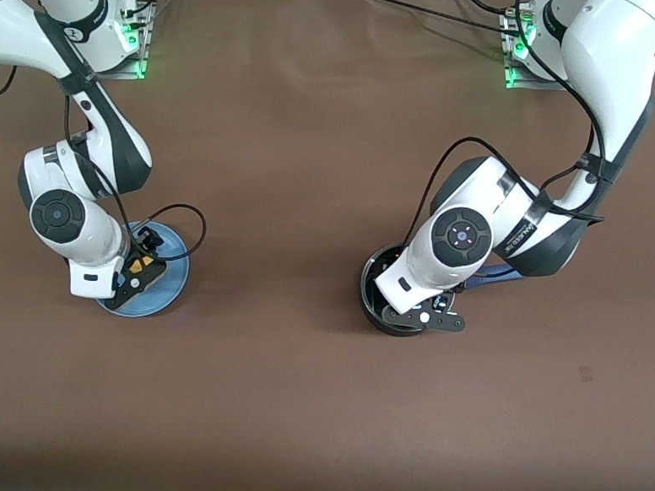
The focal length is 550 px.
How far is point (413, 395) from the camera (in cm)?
103.0
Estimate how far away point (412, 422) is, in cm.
101.2
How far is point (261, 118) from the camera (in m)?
1.22
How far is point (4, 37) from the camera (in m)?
0.66
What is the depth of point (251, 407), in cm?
102.1
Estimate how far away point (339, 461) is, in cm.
99.1
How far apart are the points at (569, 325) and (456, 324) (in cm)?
39.6
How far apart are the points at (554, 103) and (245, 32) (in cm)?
72.2
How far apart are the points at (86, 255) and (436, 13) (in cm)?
99.6
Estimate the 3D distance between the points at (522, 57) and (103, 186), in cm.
97.6
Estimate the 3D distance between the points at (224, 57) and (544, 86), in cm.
73.8
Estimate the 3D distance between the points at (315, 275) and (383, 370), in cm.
23.0
